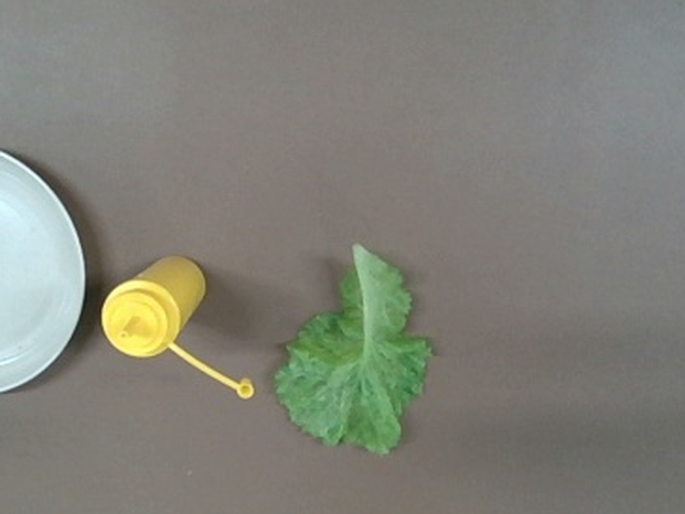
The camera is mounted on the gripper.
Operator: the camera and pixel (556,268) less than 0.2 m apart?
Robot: no
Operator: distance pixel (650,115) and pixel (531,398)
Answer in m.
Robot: roughly 0.238 m
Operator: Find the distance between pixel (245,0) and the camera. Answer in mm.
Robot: roughly 547 mm
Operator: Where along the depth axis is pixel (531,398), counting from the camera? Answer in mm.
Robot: roughly 599 mm
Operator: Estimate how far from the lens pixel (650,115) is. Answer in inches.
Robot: roughly 22.6 in
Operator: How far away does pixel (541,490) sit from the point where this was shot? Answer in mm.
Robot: roughly 610 mm
